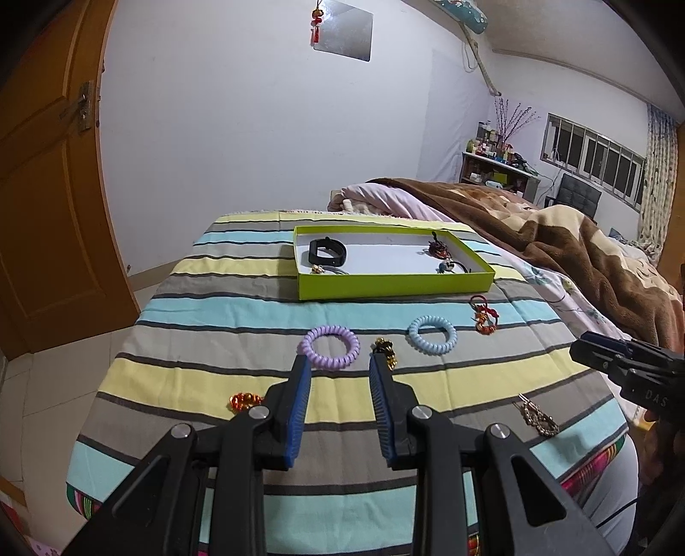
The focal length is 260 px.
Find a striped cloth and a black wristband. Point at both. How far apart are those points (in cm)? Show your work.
Striped cloth: at (222, 329), depth ≈ 24.8 cm
Black wristband: at (334, 246), depth ≈ 39.0 cm
Difference in the image plane ≈ 15.5 cm
Depth difference = 39.0 - 24.8 = 14.2 cm
Straight-line distance = √(difference in the image plane² + depth difference²) = √(15.5² + 14.2²) = 21.0 cm
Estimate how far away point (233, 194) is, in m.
1.190
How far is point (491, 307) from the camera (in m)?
0.317
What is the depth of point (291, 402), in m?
0.084
